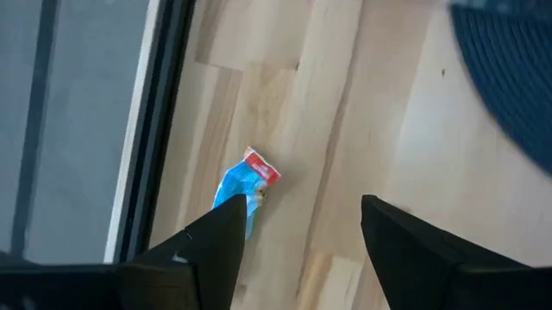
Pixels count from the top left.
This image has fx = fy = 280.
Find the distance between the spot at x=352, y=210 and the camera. Around 22.0 centimeters.
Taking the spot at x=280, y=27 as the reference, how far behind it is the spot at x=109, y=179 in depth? by 98.5 centimeters
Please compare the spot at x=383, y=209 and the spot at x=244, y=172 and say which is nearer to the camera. The spot at x=383, y=209 is in front.
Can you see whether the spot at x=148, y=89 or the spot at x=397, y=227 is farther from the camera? The spot at x=148, y=89 is further.
